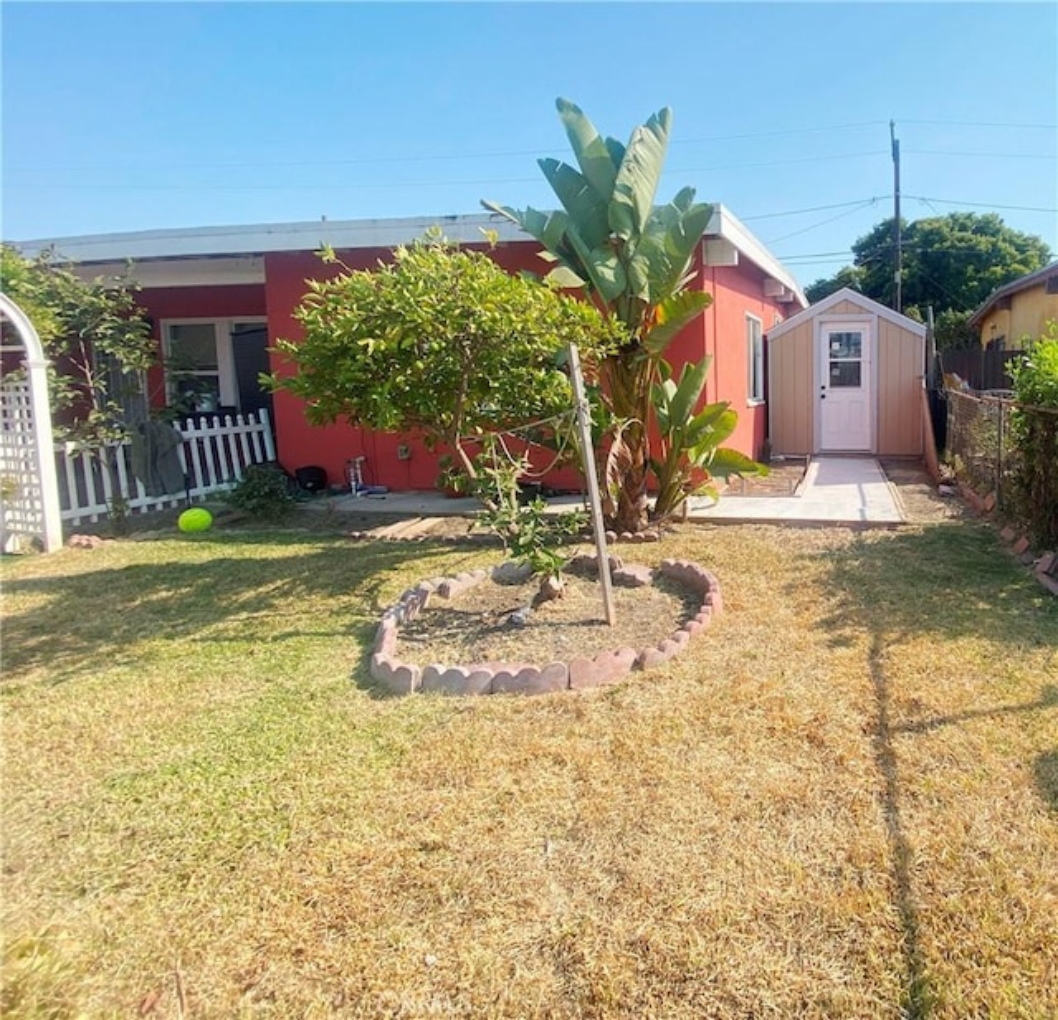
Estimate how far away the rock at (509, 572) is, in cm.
599.2
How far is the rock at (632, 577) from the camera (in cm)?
572.3
